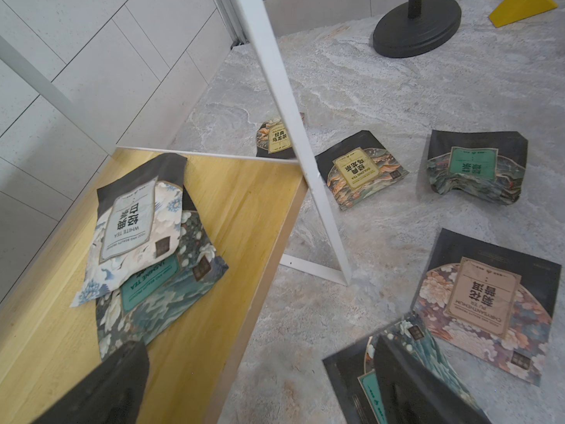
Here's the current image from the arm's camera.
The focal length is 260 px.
<question>The gripper needs to line up with the yellow-label sachet at <358, 170>; what side-to-side move does that take (cm)? Digits only. Count right as positive.</question>
<answer>11.3</answer>
<question>I want to know the distance between the gripper fingertips and the white-label sachet at <131, 220>. Give it in cm. Digits only.</question>
<answer>10.8</answer>
<question>Which way, and how far, should the hand shift sideways to be centered on the tan-label sachet at <484, 301> (cm)? Digits only. Positive means right.</question>
<answer>17.4</answer>
<question>Is the gripper to the left of the teal-label sachet at <155, 282> in the image? True or false?</question>
<answer>false</answer>
<question>depth from camera for the teal-label sachet at <155, 282>
Give it in cm. Digits only.</question>
<answer>12.9</answer>
